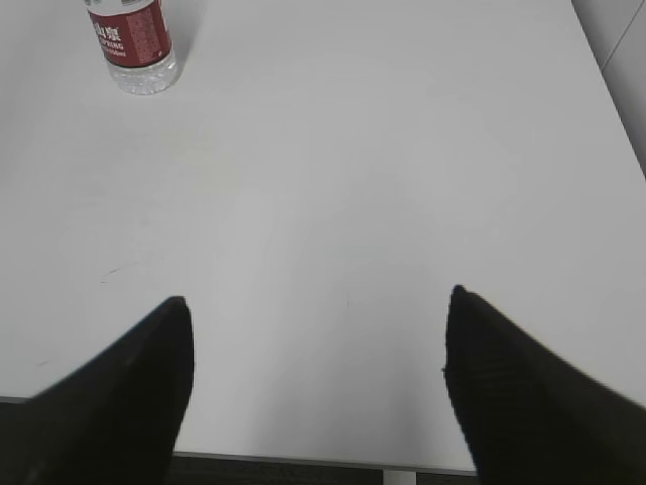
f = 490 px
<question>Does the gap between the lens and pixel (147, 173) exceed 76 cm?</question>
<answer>No.</answer>
